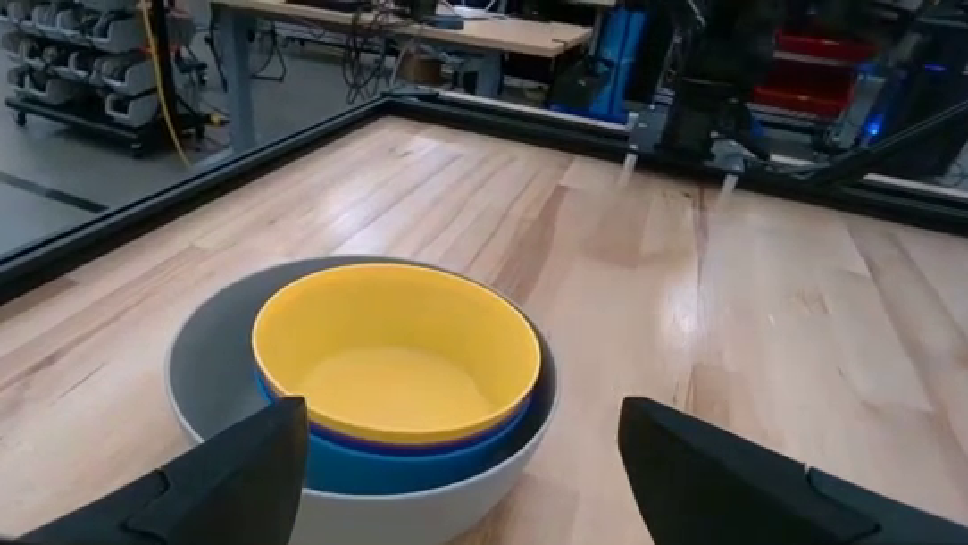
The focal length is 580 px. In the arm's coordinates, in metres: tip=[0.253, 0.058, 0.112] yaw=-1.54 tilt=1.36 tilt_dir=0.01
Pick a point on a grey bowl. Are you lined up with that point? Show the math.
Grey bowl: pixel (352, 528)
Going straight down, the gripper lands: below the image
Error right in the image ≈ -0.022 m
Error up in the image ≈ 0.045 m
Image right, in the arm's axes = (cos(yaw), sin(yaw)) = (cos(-1.54), sin(-1.54)) = (0.031, -1.000)
Image up, in the arm's axes = (-sin(yaw), cos(yaw)) = (1.000, 0.031)
Move = error right × image right + error up × image up = -0.022 × (0.031, -1.000) + 0.045 × (1.000, 0.031) = (0.044, 0.023) m
Goal = tip + move = (0.253, 0.058) + (0.044, 0.023) = (0.297, 0.081) m
Distance to move = √(0.044² + 0.023²) = 0.050 m
Lined up (within 0.02 m)? 0.050 ≥ 0.02, so no
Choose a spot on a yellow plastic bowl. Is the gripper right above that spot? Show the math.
Yellow plastic bowl: pixel (388, 340)
Going straight down, the gripper lands: below the image
Error right in the image ≈ -0.015 m
Error up in the image ≈ 0.162 m
Image right, in the arm's axes = (cos(yaw), sin(yaw)) = (cos(-1.54), sin(-1.54)) = (0.031, -1.000)
Image up, in the arm's axes = (-sin(yaw), cos(yaw)) = (1.000, 0.031)
Move = error right × image right + error up × image up = -0.015 × (0.031, -1.000) + 0.162 × (1.000, 0.031) = (0.162, 0.020) m
Goal = tip + move = (0.253, 0.058) + (0.162, 0.020) = (0.415, 0.078) m
Distance to move = √(0.162² + 0.020²) = 0.163 m
Lined up (within 0.02 m)? 0.163 ≥ 0.02, so no
